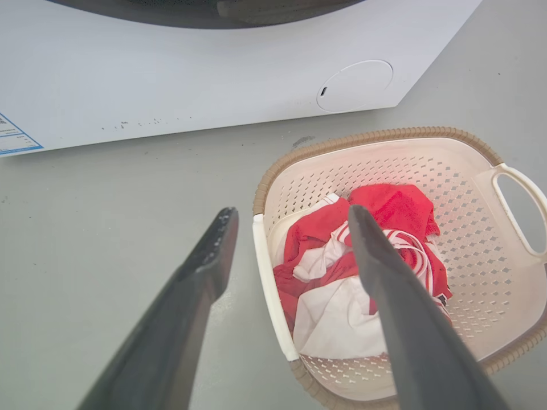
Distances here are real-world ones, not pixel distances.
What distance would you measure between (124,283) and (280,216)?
216 millimetres

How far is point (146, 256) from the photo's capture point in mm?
392

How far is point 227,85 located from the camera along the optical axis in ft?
1.159

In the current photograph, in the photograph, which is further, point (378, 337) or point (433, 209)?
point (433, 209)

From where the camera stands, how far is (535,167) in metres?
0.480

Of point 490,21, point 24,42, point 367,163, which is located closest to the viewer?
point 24,42

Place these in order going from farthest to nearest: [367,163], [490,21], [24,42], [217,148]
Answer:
[490,21]
[217,148]
[367,163]
[24,42]

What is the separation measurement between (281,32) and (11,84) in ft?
0.921

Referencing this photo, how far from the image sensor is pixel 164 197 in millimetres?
424

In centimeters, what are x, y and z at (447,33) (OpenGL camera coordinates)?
(22.8, 22.6, -33.5)

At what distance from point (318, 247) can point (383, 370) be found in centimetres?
15.4

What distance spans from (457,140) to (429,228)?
125mm

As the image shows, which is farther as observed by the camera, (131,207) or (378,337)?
(131,207)

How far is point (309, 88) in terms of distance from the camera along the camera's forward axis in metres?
0.388

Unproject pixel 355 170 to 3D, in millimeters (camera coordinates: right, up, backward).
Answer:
(105, 44, -347)

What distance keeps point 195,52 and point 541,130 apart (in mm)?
673

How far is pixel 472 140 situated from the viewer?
30.1 centimetres

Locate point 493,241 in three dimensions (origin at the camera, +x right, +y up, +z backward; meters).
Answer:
(0.272, -0.046, -0.320)

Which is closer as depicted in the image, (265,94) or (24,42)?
(24,42)

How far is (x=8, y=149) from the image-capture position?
388 mm

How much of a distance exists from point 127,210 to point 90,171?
8.9cm

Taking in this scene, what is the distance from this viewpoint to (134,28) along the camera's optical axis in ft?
0.836

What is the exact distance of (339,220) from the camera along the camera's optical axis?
36.4 cm
